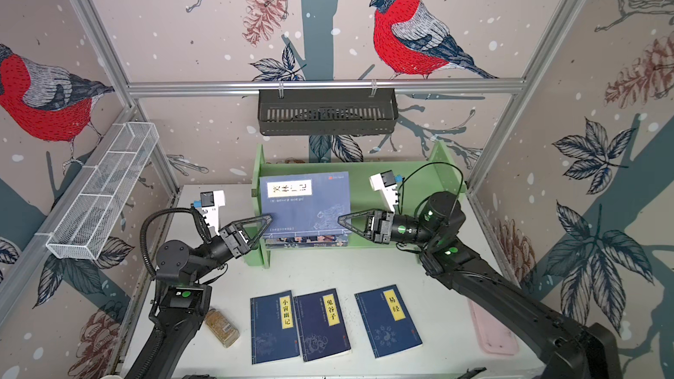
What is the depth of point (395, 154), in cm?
117.3
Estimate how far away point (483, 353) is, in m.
0.825
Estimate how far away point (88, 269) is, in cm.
81.2
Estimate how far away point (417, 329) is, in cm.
85.8
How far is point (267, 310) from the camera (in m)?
0.902
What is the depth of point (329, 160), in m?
1.191
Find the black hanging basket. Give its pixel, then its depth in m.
(278, 114), 0.948 m
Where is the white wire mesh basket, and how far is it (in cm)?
(102, 195), 78.2 cm
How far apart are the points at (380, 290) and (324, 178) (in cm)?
46.0
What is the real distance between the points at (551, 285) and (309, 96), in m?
0.869
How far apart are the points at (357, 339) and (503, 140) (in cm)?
82.5
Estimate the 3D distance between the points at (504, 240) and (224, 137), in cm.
103.2
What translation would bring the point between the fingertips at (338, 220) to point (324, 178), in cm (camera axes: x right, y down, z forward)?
-3.0, -8.8, -0.6
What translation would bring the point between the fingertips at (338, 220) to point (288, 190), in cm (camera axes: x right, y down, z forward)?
-10.5, -6.3, 0.2
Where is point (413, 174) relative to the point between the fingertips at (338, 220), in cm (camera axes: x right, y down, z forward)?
14.7, -9.4, -2.7
